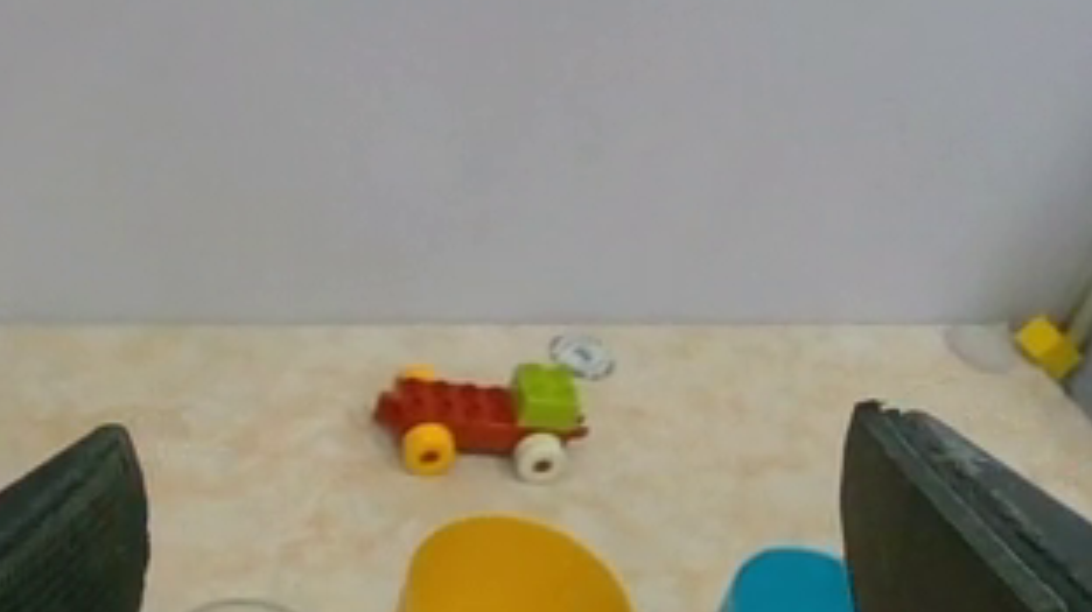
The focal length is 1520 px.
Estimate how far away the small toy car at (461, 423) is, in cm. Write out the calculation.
Actual size ~ 11.3 cm
Endpoints: (376, 423), (582, 423)
Size in the image = 582 - 376 = 206 px
Distance = focal length * actual size / size in the image = 1520 * 11.3 / 206 = 83.4 cm
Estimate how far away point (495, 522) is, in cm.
55.9
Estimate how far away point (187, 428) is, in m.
0.791
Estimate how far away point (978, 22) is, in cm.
93.5
